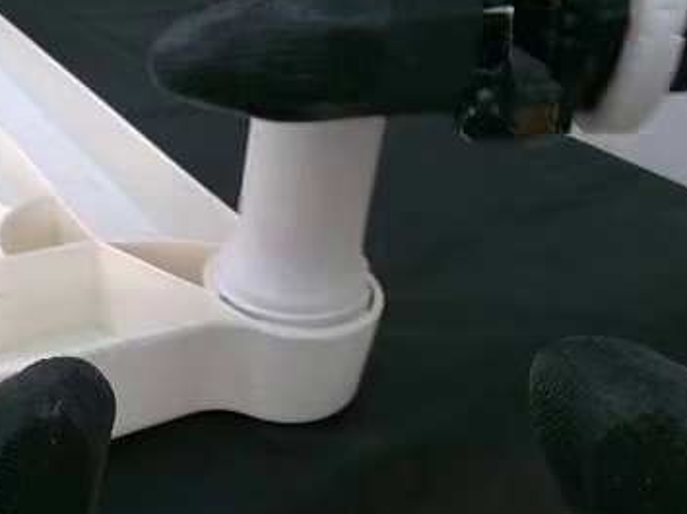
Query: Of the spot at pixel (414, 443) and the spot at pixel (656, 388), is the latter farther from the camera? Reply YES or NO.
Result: NO
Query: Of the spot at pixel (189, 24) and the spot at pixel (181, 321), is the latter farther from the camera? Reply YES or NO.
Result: YES
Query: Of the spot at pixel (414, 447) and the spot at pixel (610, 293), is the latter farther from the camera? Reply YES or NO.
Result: YES
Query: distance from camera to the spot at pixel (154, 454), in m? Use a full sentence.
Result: The distance from the camera to the spot at pixel (154, 454) is 0.228 m.
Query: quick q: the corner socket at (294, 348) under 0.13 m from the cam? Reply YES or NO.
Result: NO
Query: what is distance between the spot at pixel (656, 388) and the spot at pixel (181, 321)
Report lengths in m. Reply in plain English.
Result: Straight-line distance, the spot at pixel (656, 388) to the spot at pixel (181, 321): 0.176 m.
